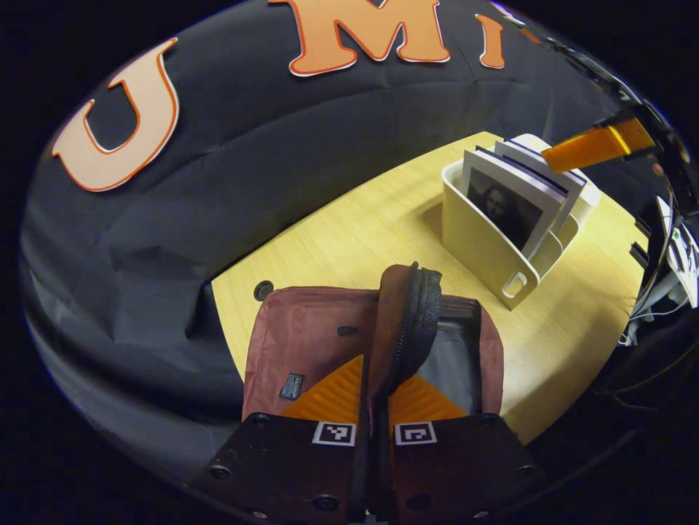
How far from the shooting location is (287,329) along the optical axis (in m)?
0.341

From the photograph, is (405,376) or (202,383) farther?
(202,383)

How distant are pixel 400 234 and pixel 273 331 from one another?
0.339 meters

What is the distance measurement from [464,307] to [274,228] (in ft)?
1.501

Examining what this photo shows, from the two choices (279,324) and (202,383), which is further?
(202,383)

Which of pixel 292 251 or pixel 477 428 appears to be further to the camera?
pixel 292 251

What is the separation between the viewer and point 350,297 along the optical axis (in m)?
0.353

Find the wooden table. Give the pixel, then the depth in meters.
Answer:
(352, 227), 0.536 meters

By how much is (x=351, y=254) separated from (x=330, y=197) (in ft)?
0.626

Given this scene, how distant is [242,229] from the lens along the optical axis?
1.582 feet

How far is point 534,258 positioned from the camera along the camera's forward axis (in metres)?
0.315

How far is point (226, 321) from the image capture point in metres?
0.484

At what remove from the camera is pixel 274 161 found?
38.6 cm

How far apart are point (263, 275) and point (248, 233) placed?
0.118m

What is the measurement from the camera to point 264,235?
0.543m

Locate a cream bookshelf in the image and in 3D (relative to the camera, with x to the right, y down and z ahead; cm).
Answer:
(483, 240), at (20.6, -3.9, 31.4)

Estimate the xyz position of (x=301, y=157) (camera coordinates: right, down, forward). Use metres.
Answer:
(-0.097, -0.235, 0.410)

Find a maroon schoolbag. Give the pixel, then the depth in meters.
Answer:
[309, 343], 0.328 meters

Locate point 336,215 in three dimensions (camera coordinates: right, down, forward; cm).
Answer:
(-3.2, -13.2, 56.6)

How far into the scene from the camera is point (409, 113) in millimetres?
433
